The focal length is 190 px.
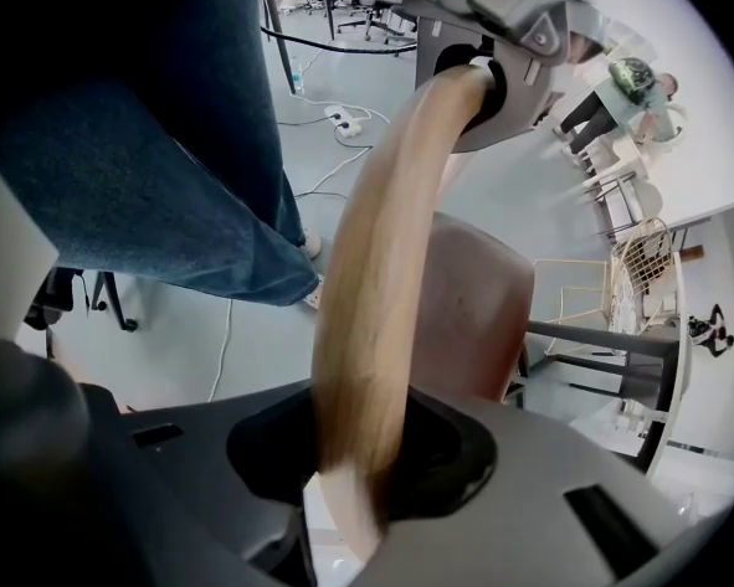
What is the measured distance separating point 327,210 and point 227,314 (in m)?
0.583

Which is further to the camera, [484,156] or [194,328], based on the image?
[484,156]

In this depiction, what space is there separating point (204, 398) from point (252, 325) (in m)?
0.407

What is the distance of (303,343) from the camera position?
66.8 centimetres

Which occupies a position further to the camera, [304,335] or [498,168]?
[498,168]

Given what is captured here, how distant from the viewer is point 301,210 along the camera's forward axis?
0.712 meters

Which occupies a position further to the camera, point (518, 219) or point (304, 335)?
point (518, 219)

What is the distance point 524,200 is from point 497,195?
0.260 meters

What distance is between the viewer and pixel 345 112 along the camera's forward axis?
0.725m

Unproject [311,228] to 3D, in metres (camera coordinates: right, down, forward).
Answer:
(-0.226, -0.261, 0.713)

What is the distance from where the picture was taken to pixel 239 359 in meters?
0.621

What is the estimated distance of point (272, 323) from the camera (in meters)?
0.655

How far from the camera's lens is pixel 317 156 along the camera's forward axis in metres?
0.731

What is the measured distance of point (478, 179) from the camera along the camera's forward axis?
84.9 centimetres

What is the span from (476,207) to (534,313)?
67.1 cm

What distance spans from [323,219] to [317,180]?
195 mm

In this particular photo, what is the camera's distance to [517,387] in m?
0.742

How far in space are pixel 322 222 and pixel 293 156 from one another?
386mm

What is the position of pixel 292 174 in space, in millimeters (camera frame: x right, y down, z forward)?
(-335, -534, 715)

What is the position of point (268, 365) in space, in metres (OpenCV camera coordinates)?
(-0.369, 0.275, 0.638)

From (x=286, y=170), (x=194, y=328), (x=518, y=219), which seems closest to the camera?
(x=194, y=328)

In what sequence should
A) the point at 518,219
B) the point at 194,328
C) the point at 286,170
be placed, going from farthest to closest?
1. the point at 518,219
2. the point at 286,170
3. the point at 194,328

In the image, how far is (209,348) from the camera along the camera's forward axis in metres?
0.604
